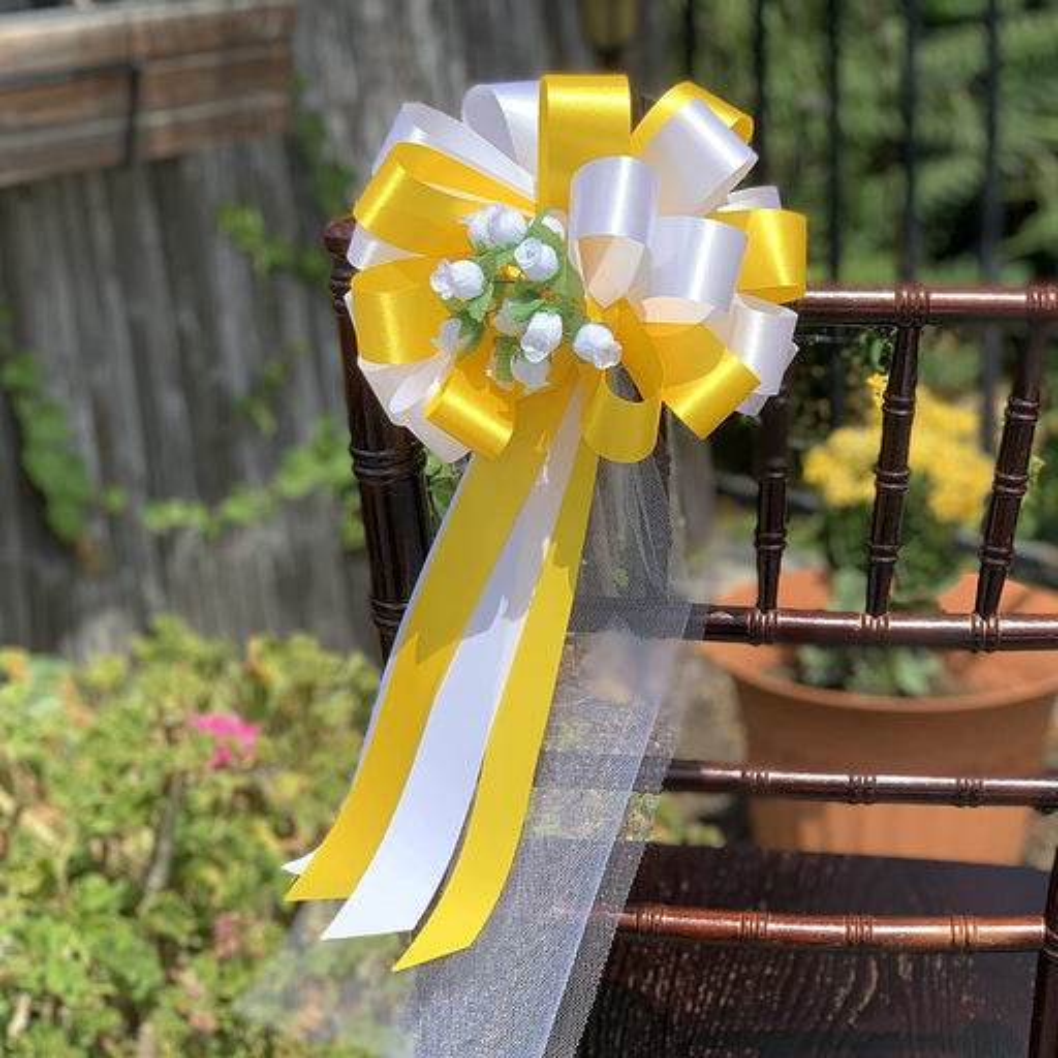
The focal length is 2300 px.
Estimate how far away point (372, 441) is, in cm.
106.2
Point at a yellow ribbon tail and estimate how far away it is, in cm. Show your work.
Location: (513, 740)
Edge pixels: (451, 951), (596, 455)
Size in pixels = sqrt((596 - 451)^2 + (951 - 455)^2) = 517 px
Real size: about 23.5 cm
Distance = focal length * real size / size in pixels = 2300 * 23.5 / 517 = 104.5 cm
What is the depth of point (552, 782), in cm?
105.7
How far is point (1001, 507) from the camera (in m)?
1.041
